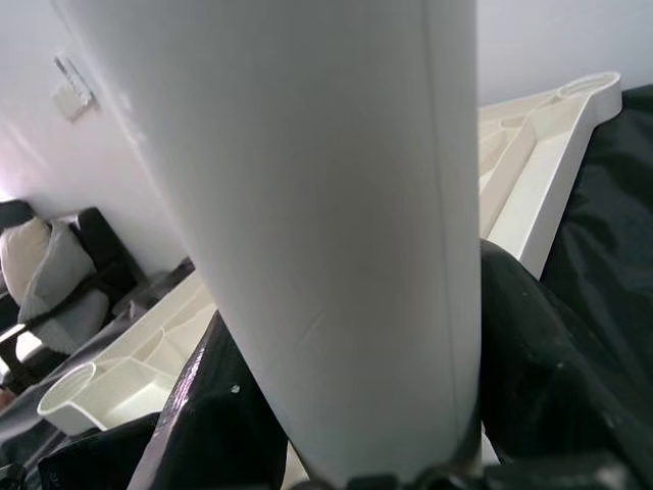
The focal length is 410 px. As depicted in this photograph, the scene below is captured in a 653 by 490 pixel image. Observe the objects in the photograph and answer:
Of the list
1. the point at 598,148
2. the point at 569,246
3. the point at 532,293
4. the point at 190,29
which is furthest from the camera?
the point at 598,148

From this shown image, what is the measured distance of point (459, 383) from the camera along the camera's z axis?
2.39 inches

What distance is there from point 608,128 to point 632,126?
0.02 metres

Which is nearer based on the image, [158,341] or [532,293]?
[532,293]

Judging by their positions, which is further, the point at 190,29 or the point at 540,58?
the point at 540,58

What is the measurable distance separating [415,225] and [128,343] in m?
0.37

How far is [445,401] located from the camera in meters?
0.06

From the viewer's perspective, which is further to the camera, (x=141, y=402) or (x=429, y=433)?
(x=141, y=402)

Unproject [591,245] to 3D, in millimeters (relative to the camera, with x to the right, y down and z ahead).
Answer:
(186, 4, 290)

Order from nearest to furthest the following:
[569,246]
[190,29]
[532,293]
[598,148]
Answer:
1. [190,29]
2. [532,293]
3. [569,246]
4. [598,148]

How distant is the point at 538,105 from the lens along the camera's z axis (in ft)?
1.49

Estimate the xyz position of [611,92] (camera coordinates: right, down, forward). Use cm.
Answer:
(28.1, -14.7, 40.8)

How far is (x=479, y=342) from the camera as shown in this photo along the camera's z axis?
0.06 m

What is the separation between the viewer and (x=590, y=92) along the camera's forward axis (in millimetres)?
420

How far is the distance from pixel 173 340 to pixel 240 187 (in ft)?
1.14

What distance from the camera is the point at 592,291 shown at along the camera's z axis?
0.25 metres

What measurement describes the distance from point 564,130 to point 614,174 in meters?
0.10

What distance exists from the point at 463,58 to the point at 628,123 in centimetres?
46.2

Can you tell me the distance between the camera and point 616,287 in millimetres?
248

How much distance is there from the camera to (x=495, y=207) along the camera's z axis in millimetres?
362

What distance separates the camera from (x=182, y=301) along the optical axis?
0.41m

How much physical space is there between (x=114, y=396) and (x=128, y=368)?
27mm

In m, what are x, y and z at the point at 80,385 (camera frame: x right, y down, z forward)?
(-0.226, 0.132, 0.374)
